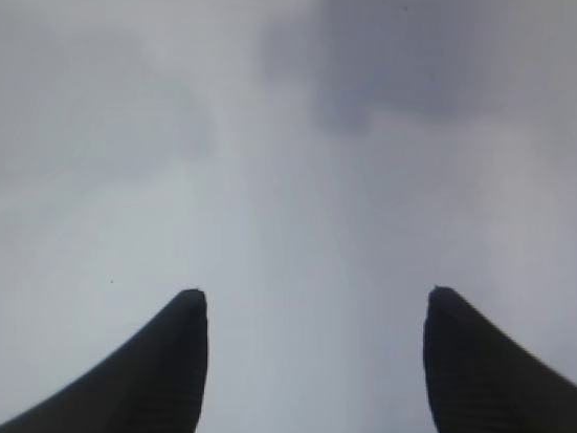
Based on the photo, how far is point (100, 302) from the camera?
0.773 ft

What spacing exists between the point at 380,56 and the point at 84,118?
0.13 metres

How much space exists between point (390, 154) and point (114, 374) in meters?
0.17

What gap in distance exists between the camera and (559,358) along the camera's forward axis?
0.26 meters

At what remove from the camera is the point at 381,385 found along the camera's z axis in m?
0.26

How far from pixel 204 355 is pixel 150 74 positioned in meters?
0.14

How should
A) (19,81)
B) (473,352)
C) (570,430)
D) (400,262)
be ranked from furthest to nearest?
(400,262), (19,81), (473,352), (570,430)

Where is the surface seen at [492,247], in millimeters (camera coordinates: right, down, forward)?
(97, 15, 244)

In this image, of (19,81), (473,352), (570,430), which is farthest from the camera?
(19,81)

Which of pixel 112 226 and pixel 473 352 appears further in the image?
pixel 112 226

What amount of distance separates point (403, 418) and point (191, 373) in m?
0.19

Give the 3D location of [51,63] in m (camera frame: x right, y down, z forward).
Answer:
(-0.096, -0.062, 0.212)

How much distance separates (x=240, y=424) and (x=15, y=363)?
0.10 m

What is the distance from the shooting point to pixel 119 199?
22.6 cm

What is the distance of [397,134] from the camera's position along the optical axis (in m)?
0.23

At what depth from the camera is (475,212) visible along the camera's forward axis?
0.787ft

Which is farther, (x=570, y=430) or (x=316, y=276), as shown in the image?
(x=316, y=276)

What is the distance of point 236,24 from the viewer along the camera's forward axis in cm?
21.4

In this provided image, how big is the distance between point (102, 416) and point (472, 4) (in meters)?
0.22

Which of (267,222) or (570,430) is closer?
(570,430)

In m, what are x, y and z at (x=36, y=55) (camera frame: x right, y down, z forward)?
(-0.102, -0.065, 0.211)

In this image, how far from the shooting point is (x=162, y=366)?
90mm

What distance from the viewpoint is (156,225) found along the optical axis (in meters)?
0.23
